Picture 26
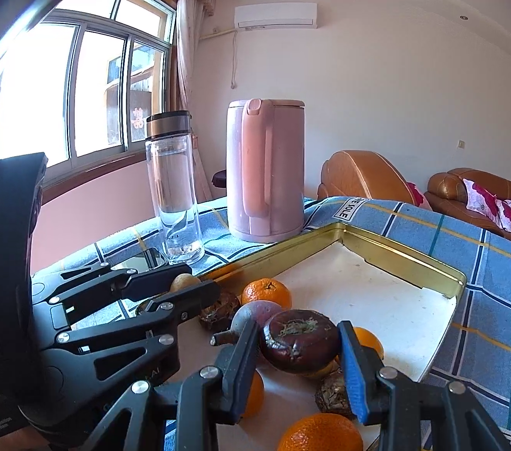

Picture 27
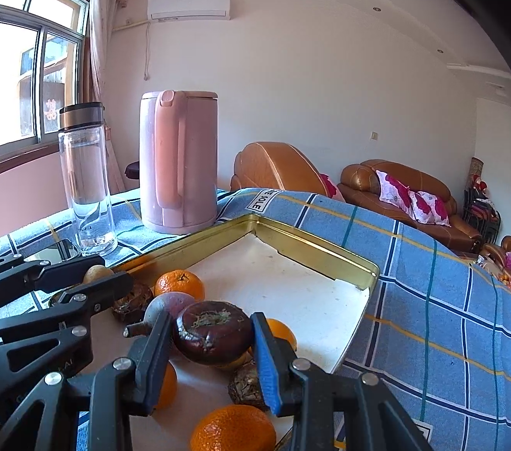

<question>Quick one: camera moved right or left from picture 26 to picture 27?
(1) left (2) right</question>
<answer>2</answer>
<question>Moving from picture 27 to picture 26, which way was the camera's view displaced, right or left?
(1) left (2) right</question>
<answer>1</answer>
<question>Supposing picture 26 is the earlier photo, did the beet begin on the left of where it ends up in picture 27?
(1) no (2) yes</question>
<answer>1</answer>
